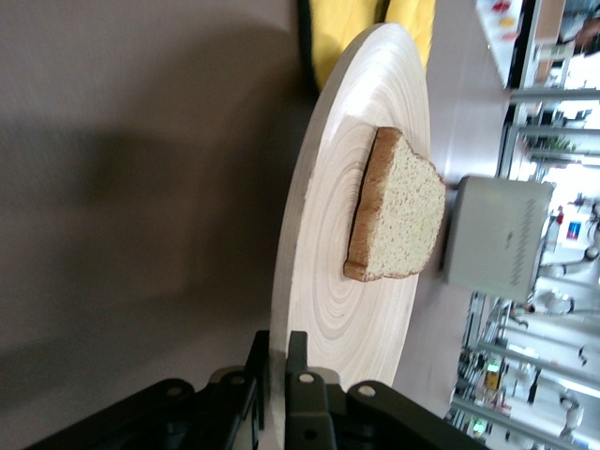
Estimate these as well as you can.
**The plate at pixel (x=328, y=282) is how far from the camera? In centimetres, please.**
25.1 centimetres from the camera.

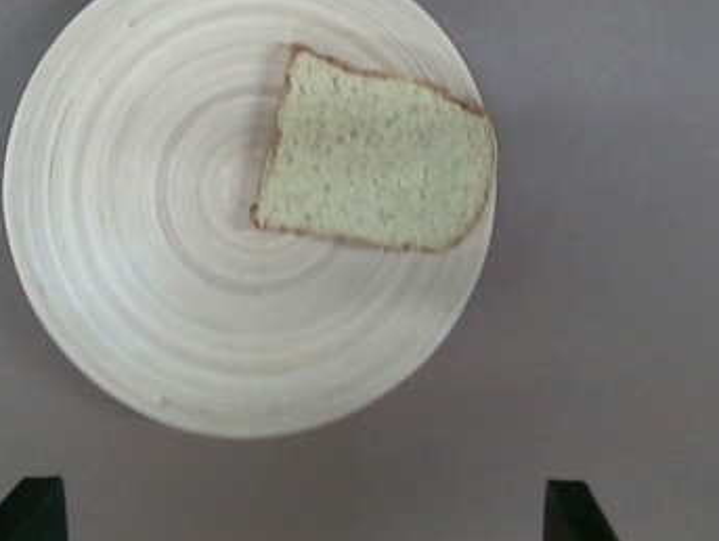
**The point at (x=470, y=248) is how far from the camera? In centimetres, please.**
56.3 centimetres from the camera.

